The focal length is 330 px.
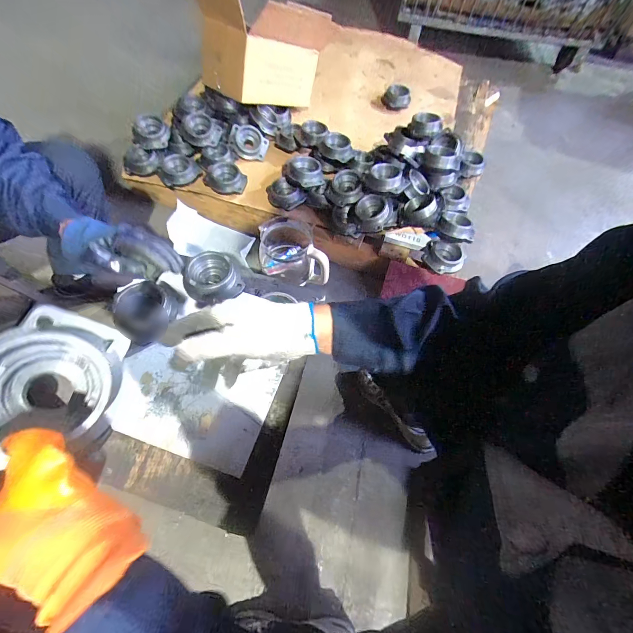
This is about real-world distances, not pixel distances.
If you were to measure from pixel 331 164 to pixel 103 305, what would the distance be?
823 millimetres

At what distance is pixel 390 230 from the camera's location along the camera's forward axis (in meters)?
0.92

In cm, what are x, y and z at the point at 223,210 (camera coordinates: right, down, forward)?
(-29.6, -33.7, 103.9)

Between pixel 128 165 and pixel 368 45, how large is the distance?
1.11m

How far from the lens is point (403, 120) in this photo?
4.464 ft

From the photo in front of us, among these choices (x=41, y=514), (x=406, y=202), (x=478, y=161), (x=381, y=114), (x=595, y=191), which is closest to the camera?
(x=41, y=514)

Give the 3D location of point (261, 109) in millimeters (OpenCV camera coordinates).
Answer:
(-183, -694, 1091)

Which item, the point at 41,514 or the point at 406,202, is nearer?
the point at 41,514

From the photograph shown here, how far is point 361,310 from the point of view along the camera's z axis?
31.7 cm

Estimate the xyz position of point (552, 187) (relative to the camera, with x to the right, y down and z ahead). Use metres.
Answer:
(1.045, -0.572, 1.440)

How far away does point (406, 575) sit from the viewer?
666 millimetres

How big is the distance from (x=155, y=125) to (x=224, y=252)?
1.418 ft

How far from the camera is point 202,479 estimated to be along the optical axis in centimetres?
48.4

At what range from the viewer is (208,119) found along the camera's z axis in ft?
3.42

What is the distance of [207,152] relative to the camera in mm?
1072

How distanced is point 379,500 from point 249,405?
408 millimetres

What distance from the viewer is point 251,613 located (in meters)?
0.61

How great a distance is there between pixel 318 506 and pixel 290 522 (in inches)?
2.59

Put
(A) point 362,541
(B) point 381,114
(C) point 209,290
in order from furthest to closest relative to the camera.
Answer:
(B) point 381,114 > (A) point 362,541 > (C) point 209,290

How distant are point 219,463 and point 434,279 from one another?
71.5 centimetres

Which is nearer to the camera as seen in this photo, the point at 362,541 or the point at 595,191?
the point at 362,541

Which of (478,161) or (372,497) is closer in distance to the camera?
(372,497)

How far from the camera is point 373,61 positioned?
1.39 meters
